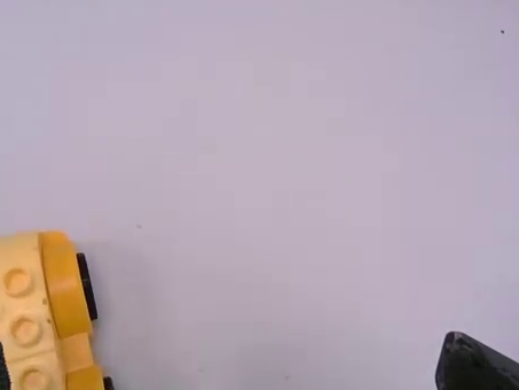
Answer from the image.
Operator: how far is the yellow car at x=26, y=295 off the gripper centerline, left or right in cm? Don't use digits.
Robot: Six centimetres to the left.
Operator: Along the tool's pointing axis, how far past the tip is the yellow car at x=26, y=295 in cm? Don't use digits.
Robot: Five centimetres.
